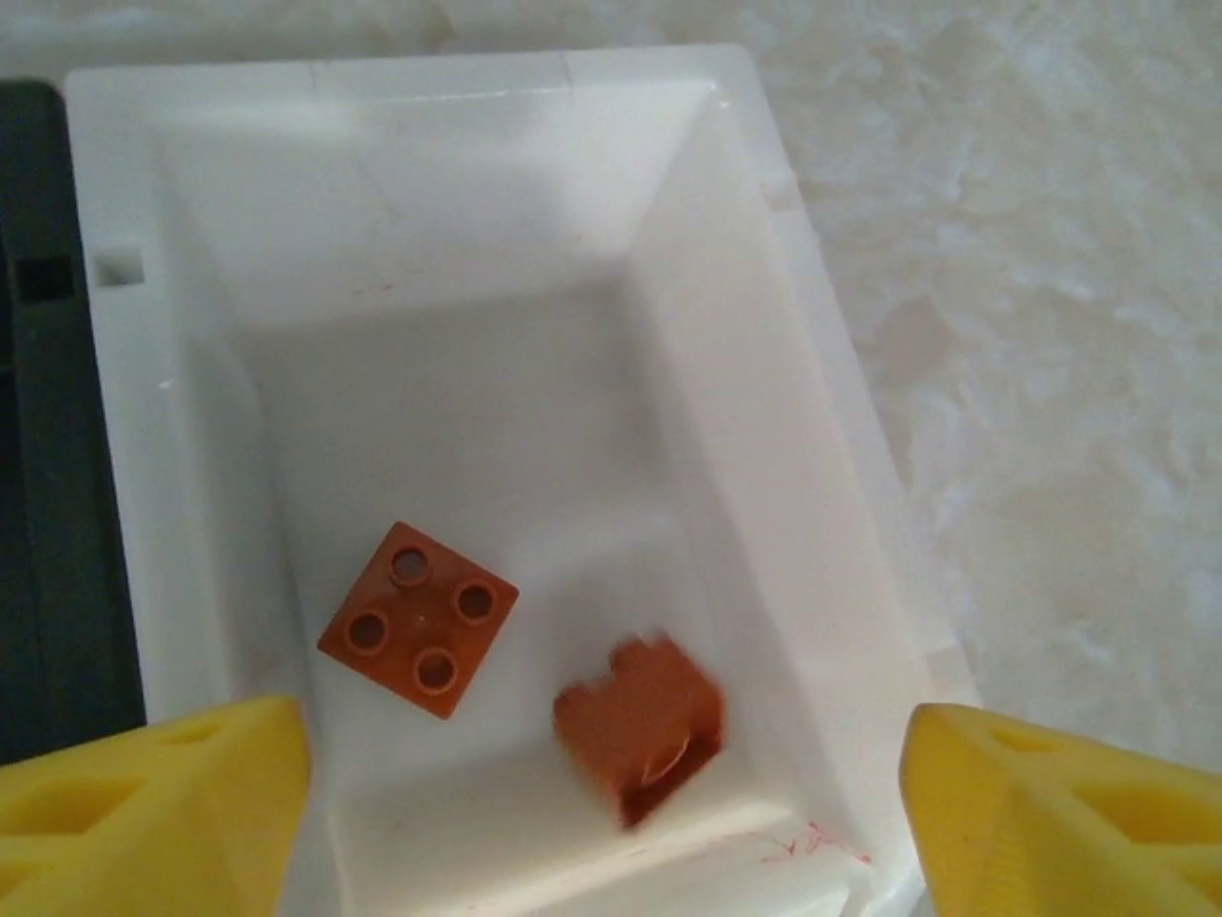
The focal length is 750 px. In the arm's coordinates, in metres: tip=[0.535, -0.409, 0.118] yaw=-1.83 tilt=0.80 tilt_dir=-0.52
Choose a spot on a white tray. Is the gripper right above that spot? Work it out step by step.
White tray: at (506, 304)
Where the gripper would land: (503, 721)
Error right in the picture ~ -0.005 m
Error up in the picture ~ 0.106 m
Picture right, in the arm's axes = (cos(yaw), sin(yaw)) = (cos(-1.83), sin(-1.83)) = (-0.256, -0.967)
Picture up, in the arm's axes = (-sin(yaw), cos(yaw)) = (0.967, -0.256)
Move = error right * picture right + error up * picture up = -0.005 * (-0.256, -0.967) + 0.106 * (0.967, -0.256) = (0.104, -0.022) m
New position = tip + move = (0.535, -0.409) + (0.104, -0.022) = (0.639, -0.431) m
Distance to move = sqrt(0.104**2 + (-0.022)**2) = 0.106 m
Lined up (within 0.02 m)? 0.106 >= 0.02, so no
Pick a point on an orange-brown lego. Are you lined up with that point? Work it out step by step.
Orange-brown lego: at (417, 621)
Where the gripper would land: (503, 721)
Error right in the picture ~ -0.023 m
Error up in the picture ~ 0.020 m
Picture right, in the arm's axes = (cos(yaw), sin(yaw)) = (cos(-1.83), sin(-1.83)) = (-0.256, -0.967)
Picture up, in the arm's axes = (-sin(yaw), cos(yaw)) = (0.967, -0.256)
Move = error right * picture right + error up * picture up = -0.023 * (-0.256, -0.967) + 0.020 * (0.967, -0.256) = (0.025, 0.017) m
New position = tip + move = (0.535, -0.409) + (0.025, 0.017) = (0.560, -0.392) m
Distance to move = sqrt(0.025**2 + 0.017**2) = 0.030 m
Lined up (within 0.02 m)? 0.030 >= 0.02, so no
